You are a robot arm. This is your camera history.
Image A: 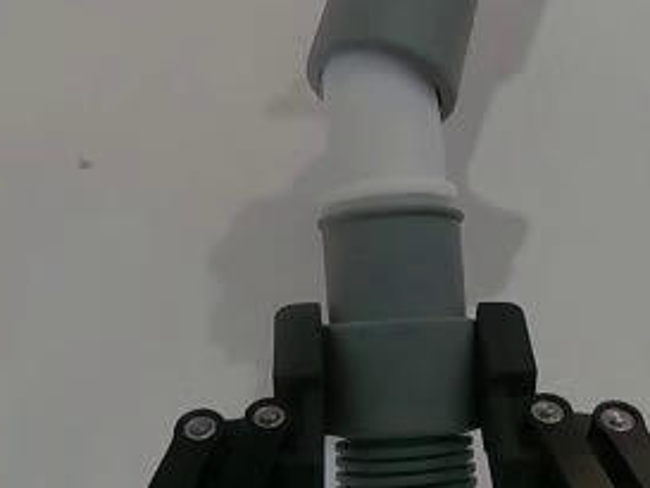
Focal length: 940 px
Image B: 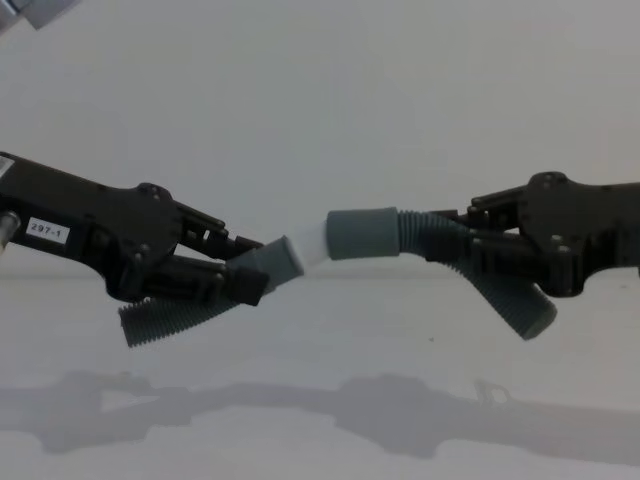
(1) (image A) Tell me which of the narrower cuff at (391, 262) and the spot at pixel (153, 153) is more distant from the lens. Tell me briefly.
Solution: The spot at pixel (153, 153) is more distant.
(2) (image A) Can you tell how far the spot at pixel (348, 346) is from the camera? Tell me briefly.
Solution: Close to 16.1 centimetres.
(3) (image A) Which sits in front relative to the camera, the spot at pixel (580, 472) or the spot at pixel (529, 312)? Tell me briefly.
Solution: I'd say the spot at pixel (580, 472).
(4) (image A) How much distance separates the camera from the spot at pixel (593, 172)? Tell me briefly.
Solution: About 33.0 centimetres from the camera.
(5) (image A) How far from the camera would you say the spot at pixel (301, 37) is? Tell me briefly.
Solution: It's roughly 39.5 centimetres from the lens.
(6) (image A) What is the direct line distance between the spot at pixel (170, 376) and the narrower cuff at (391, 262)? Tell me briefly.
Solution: It comes to 17.3 centimetres.
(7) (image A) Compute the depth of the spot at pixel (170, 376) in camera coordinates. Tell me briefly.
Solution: The depth is 31.7 centimetres.
